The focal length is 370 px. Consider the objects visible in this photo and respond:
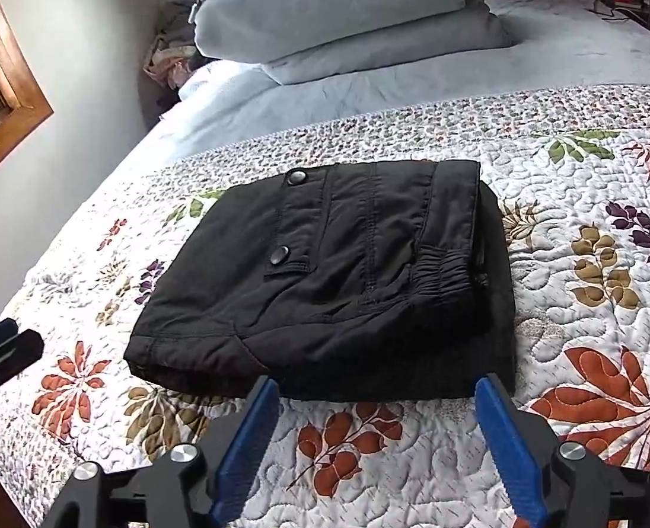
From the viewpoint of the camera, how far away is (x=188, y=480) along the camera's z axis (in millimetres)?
71

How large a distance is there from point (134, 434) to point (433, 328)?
30.6 cm

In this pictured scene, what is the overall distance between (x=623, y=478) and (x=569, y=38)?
96.3 cm

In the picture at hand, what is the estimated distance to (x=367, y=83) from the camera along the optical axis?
73.3 cm

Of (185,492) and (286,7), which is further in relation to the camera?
(286,7)

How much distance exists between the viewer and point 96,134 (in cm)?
143.0

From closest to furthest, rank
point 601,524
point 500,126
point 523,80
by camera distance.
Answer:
point 601,524 < point 500,126 < point 523,80

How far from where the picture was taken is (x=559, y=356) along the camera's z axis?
0.210 metres

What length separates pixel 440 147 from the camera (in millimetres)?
468

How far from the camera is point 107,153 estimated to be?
1502mm

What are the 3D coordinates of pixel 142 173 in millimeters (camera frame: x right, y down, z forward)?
(-477, -236, 843)

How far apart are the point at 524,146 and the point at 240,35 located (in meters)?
0.718

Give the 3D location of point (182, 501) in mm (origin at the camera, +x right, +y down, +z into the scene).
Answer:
(-33, 50, 62)

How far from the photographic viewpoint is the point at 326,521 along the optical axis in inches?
7.80

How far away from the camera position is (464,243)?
231 mm

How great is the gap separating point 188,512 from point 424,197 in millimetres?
252

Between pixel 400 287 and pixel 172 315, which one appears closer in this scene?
pixel 400 287

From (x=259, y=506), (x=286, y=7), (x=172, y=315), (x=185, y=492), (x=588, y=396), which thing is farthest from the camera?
(x=286, y=7)

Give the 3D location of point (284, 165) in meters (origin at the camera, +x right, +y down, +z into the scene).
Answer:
(-0.070, -0.163, 0.592)

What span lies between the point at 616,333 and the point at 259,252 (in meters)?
0.294

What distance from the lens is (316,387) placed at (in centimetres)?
24.4

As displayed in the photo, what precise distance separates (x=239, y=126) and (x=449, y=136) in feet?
1.721
